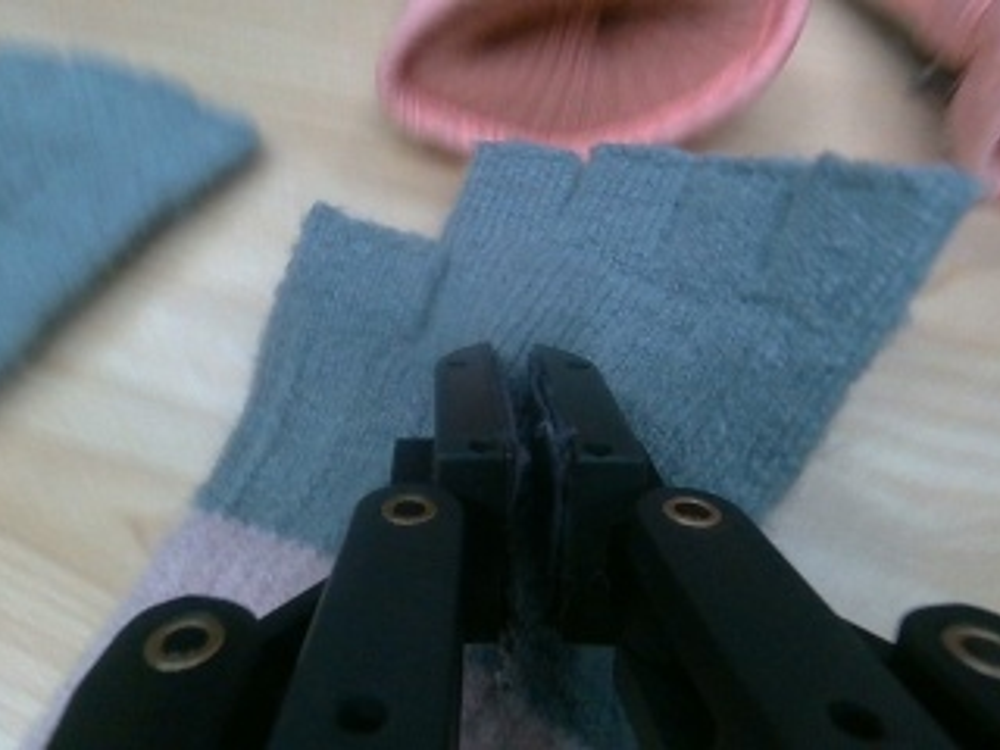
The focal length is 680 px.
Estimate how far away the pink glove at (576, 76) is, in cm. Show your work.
Physical size ≈ 9.3 cm
Opposite edges: (379, 76), (770, 76)
Size in pixels = 770 - 379 = 391 px
Depth = focal length · physical size / size in pixels = 680 · 9.3 / 391 = 16.2 cm
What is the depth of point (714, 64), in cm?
16.4
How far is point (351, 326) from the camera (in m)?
0.109
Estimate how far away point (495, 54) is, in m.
0.164
